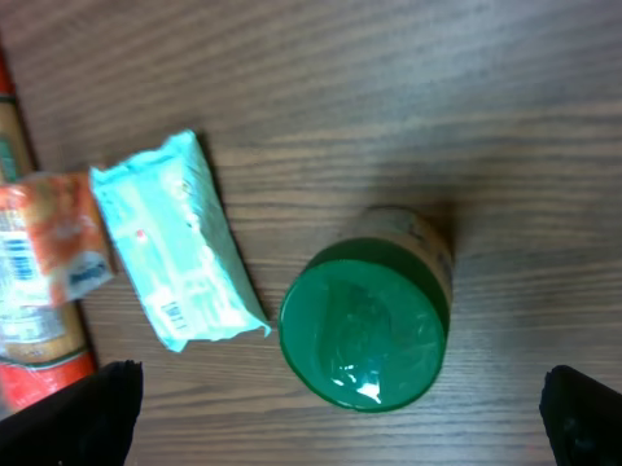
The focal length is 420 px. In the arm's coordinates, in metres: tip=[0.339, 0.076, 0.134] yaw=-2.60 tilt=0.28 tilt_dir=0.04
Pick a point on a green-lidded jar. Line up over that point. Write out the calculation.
Green-lidded jar: pixel (366, 308)
Where the gripper would land: (384, 282)
Error right in the image ≈ -0.007 m
Error up in the image ≈ -0.012 m
Image right, in the arm's axes = (cos(yaw), sin(yaw)) = (cos(-2.60), sin(-2.60)) = (-0.857, -0.516)
Image up, in the arm's axes = (-sin(yaw), cos(yaw)) = (0.516, -0.857)
Move = error right × image right + error up × image up = -0.007 × (-0.857, -0.516) + (-0.012) × (0.516, -0.857) = (0.000, 0.014) m
Target = tip + move = (0.339, 0.076) + (0.000, 0.014) = (0.339, 0.090) m
Length of the move = √(0.000² + 0.014²) = 0.014 m
Lined up already (within 0.02 m)? 0.014 < 0.02, so yes
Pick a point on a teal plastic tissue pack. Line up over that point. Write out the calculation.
Teal plastic tissue pack: pixel (156, 196)
Where the gripper would land: (384, 282)
Error right in the image ≈ -0.139 m
Error up in the image ≈ 0.011 m
Image right, in the arm's axes = (cos(yaw), sin(yaw)) = (cos(-2.60), sin(-2.60)) = (-0.857, -0.516)
Image up, in the arm's axes = (-sin(yaw), cos(yaw)) = (0.516, -0.857)
Move = error right × image right + error up × image up = -0.139 × (-0.857, -0.516) + 0.011 × (0.516, -0.857) = (0.125, 0.062) m
Target = tip + move = (0.339, 0.076) + (0.125, 0.062) = (0.464, 0.138) m
Length of the move = √(0.125² + 0.062²) = 0.140 m
Lined up already (within 0.02 m)? 0.140 ≥ 0.02, so no
